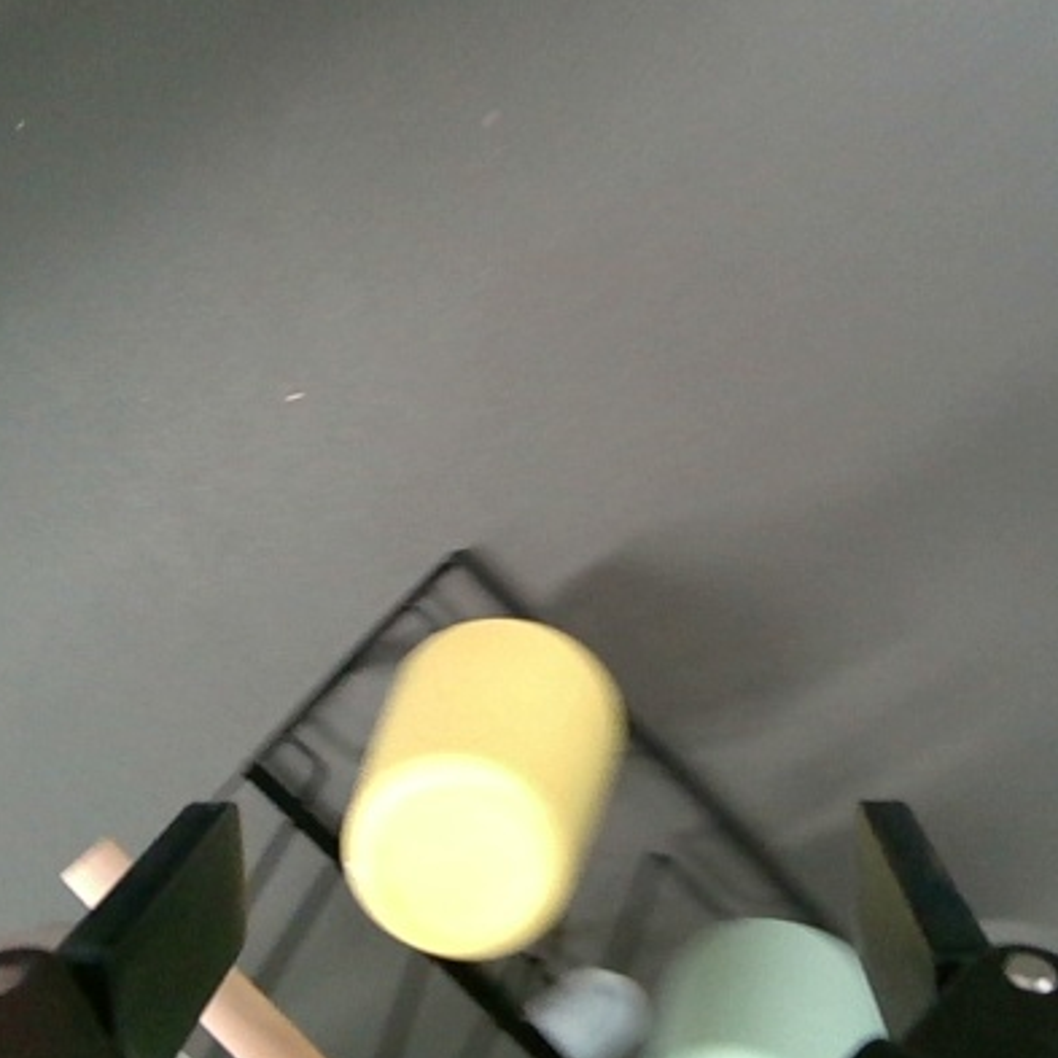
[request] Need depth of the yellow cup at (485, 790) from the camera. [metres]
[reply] Estimated at 0.256m.
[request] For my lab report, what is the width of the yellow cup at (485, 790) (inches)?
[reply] Around 2.5in across.
